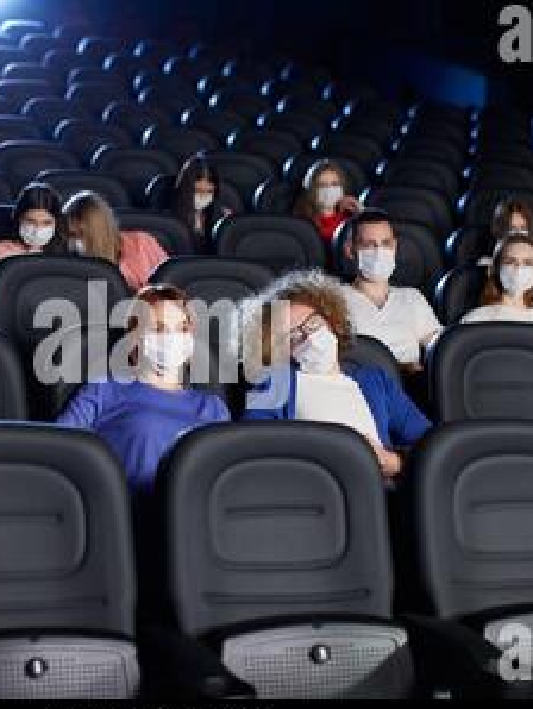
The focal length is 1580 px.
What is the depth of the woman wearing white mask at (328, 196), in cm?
572.7
